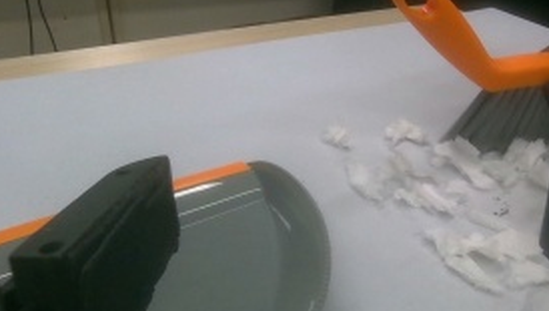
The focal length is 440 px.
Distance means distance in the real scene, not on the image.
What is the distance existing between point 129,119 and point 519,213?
0.277m

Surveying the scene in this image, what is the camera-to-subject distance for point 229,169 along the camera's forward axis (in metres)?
0.281

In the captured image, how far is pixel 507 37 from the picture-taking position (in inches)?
21.26

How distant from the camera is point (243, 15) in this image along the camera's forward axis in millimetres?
1675

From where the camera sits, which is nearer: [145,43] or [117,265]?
[117,265]

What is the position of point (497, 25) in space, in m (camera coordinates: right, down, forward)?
(0.313, -0.183, 0.578)

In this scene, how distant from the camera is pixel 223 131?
12.73 inches

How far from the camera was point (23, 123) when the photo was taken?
0.318 meters

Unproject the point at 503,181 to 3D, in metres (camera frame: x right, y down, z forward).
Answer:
(0.159, 0.018, 0.287)

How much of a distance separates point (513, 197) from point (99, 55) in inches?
16.21

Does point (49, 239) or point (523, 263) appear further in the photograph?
point (523, 263)

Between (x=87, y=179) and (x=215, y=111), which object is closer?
(x=87, y=179)

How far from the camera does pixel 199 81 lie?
0.385 m

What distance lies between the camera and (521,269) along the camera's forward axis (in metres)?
0.225

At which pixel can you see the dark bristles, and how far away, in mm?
[533, 113], 308 mm

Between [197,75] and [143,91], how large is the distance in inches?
2.05

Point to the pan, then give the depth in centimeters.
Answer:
(243, 259), 22.5 centimeters

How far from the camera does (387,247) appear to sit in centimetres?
23.6

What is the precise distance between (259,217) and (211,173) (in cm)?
4.8
